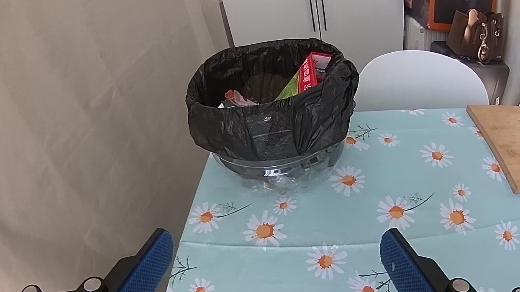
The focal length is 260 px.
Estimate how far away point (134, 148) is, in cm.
55.9
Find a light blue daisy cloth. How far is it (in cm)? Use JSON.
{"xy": [318, 221], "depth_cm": 37.2}
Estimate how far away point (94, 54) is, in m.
0.42
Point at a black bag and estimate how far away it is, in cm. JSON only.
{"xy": [272, 121], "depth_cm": 28.7}
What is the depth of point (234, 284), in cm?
32.3
